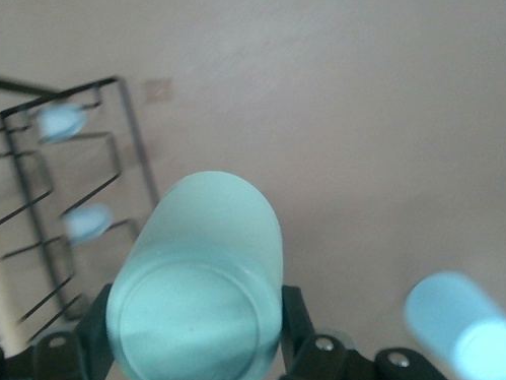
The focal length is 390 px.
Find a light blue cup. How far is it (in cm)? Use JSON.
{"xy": [466, 342], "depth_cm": 31.1}
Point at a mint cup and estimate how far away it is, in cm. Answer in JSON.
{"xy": [198, 308], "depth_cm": 11.5}
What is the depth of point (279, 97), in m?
0.39
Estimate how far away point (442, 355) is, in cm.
33.9
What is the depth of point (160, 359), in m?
0.12
